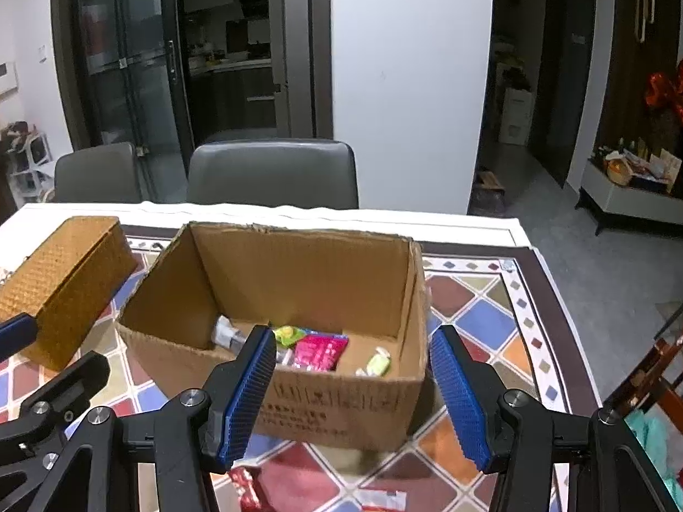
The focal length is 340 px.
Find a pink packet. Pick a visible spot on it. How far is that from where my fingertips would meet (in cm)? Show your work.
Where the fingertips would meet: at (356, 333), depth ~ 12.9 cm
Pink packet: at (316, 351), depth ~ 34.0 cm
Forward = object depth - fingertip depth = 34.0 - 12.9 = 21.1 cm
Right of the fingertips ~ -4.0 cm
Down from the fingertips ~ 8.0 cm
Total distance = sqrt(forward**2 + right**2 + down**2) = sqrt(21.1**2 + (-4.0)**2 + 8.0**2) = 22.9 cm
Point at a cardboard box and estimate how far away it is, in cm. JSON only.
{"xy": [355, 284], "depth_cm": 33.6}
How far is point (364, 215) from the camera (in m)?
0.623
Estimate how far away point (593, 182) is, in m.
1.848
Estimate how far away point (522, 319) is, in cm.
40.6
